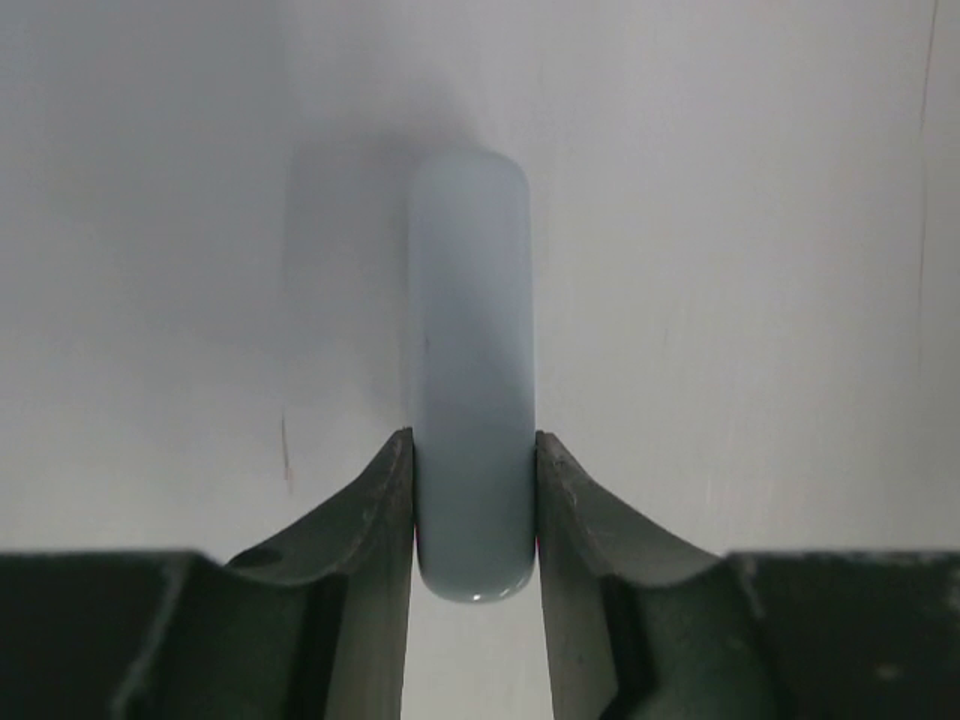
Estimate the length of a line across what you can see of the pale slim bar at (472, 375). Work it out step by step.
True size ~ 2.9 cm
Endpoints: (409, 377), (533, 375)
Size in the image = sqrt((533 - 409)**2 + (377 - 375)**2) = 124 px
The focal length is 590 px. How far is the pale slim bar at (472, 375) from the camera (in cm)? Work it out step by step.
Distance from the camera = focal length * true size / size in the image = 590 * 2.9 / 124 = 13.8 cm
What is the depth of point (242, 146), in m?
0.165
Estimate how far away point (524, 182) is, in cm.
15.6
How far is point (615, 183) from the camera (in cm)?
16.8
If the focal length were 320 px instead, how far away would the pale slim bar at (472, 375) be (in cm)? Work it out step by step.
Distance from the camera = focal length * true size / size in the image = 320 * 2.9 / 124 = 7.5 cm
